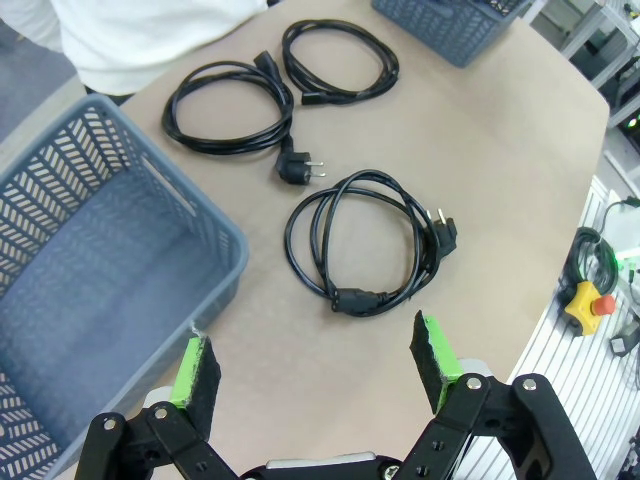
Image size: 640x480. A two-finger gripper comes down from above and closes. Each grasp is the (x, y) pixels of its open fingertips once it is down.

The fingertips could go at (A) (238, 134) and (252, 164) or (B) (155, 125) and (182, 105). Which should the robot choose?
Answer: A

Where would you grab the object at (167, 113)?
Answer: [[261, 126], [300, 123]]

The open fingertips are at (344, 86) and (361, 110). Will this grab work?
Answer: Yes

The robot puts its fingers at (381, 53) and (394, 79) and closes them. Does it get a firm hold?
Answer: No

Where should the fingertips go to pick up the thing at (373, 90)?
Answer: [[373, 71], [402, 81]]

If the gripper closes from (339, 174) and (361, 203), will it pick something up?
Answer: Yes

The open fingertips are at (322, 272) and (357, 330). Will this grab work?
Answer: No

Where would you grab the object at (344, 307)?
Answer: [[399, 263], [428, 294]]

